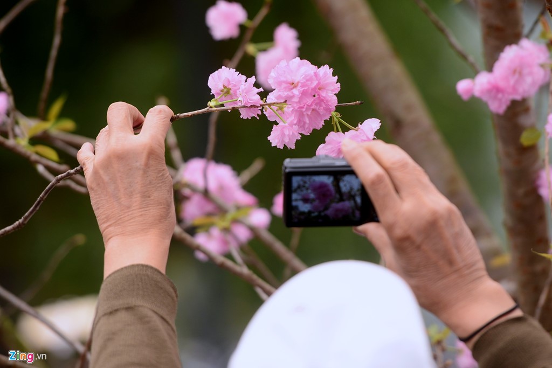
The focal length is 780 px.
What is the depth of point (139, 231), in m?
0.572
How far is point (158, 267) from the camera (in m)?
0.568
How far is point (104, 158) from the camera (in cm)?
57.8
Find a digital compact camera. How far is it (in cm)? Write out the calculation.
Pixel: (324, 193)
Edge pixels: (283, 179), (377, 214)
Size in pixels = √((377 - 283)² + (214 - 179)²) = 100 px
True size ≈ 7.8 cm
Depth = focal length × true size / size in pixels = 780 × 7.8 / 100 = 60.8 cm
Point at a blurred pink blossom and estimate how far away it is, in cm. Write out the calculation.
Pixel: (510, 76)
Edge pixels: (464, 99), (548, 54)
Size in pixels = √((548 - 464)² + (99 - 54)²) = 95 px
True size ≈ 10.2 cm
Depth = focal length × true size / size in pixels = 780 × 10.2 / 95 = 83.7 cm
